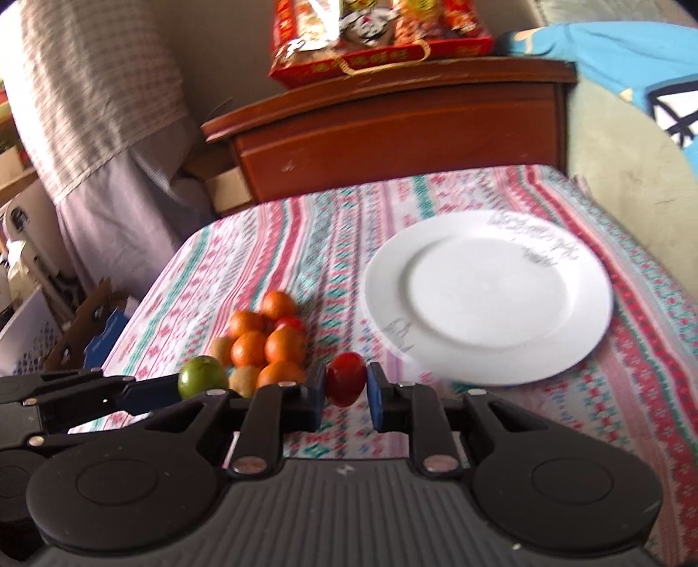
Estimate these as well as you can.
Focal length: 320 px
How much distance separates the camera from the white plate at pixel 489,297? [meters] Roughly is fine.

0.23 meters, roughly.

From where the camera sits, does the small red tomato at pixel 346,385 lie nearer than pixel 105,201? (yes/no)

yes

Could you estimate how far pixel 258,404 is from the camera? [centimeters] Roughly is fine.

8 centimeters or so.

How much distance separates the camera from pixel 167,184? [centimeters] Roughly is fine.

It's 50 centimeters away.

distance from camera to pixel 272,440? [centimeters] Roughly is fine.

Looks like 7 centimeters.

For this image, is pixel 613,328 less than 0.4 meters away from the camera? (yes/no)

yes

